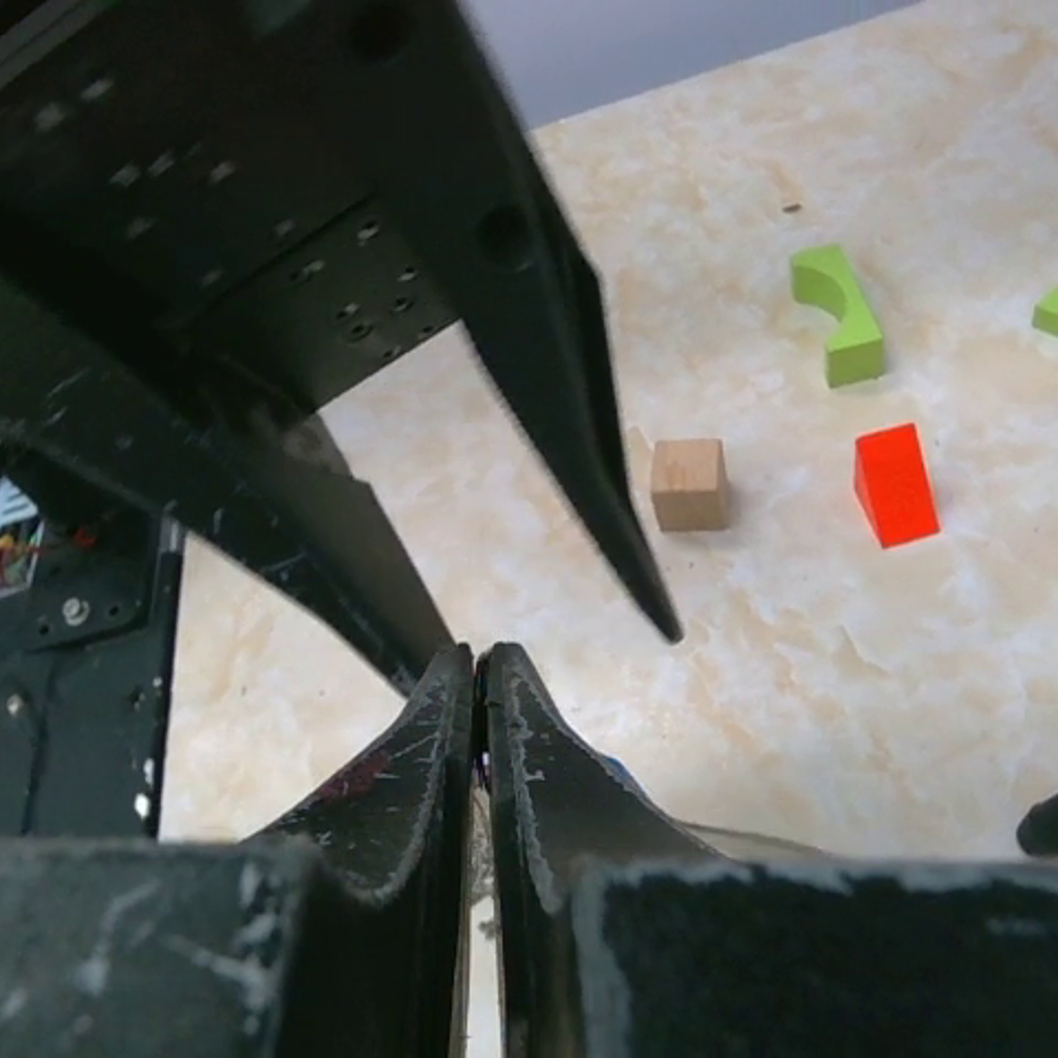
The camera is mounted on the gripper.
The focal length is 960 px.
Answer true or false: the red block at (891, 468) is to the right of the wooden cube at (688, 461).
true
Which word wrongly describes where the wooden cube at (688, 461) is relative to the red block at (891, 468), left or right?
right
